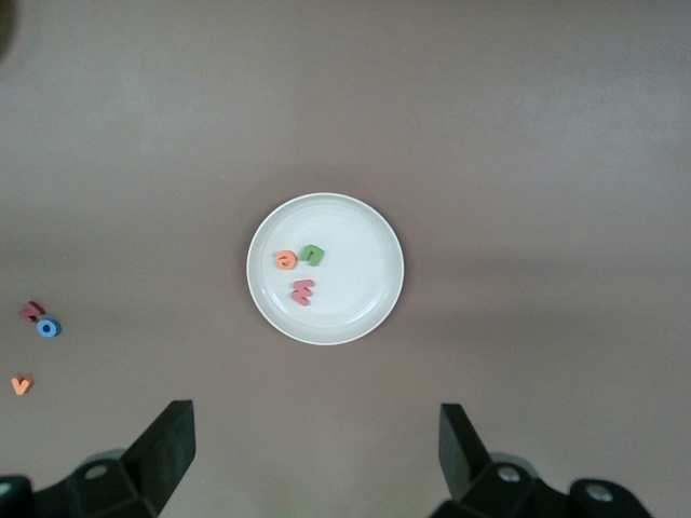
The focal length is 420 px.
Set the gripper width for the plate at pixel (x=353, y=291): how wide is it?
0.198 m
